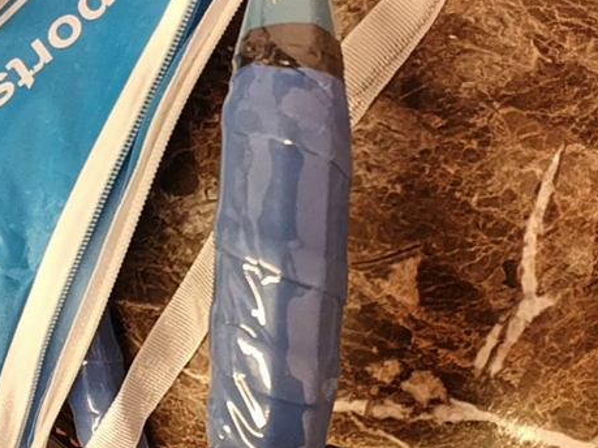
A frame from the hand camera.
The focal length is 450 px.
**Order the spot at pixel (183, 265) and the spot at pixel (132, 50) by distance to the camera: which is closest?**
the spot at pixel (132, 50)

**Estimate the camera's range to the spot at pixel (170, 61).**
13.1cm

**Estimate depth: the spot at pixel (21, 255).**
13.4cm

**Estimate the true distance between the spot at pixel (21, 255) and the spot at pixel (553, 287).**
17.3cm

**Quick one: the spot at pixel (285, 153) or the spot at pixel (4, 278), which is farther out from the camera?**
the spot at pixel (4, 278)

